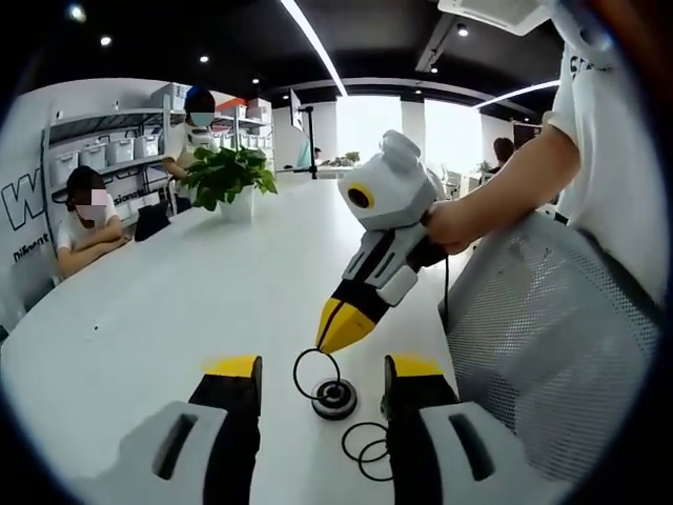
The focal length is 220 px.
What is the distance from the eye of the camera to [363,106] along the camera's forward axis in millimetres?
4652

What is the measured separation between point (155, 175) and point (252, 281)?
115.01 inches

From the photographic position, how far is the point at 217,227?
730 millimetres

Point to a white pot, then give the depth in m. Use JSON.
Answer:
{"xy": [239, 206], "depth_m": 0.765}

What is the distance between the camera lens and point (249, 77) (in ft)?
10.867

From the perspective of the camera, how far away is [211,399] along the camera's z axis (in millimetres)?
60

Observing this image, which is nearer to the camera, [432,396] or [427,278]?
[432,396]

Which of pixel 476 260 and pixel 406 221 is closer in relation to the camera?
pixel 406 221

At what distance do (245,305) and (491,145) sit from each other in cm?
673.2

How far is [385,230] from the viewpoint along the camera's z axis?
216mm

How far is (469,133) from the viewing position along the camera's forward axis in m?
4.345

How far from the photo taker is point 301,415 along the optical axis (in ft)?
0.569

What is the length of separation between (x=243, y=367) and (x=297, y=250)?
17.13 inches

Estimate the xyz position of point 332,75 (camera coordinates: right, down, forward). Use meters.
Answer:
(0.015, -3.432, 3.184)

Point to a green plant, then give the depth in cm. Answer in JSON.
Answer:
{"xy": [223, 175], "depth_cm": 66.9}

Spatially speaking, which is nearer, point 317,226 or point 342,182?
point 342,182

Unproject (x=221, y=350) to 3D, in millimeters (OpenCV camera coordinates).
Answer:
(-144, 123, 245)

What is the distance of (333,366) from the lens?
0.229 meters

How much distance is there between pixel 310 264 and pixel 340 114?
5680 mm
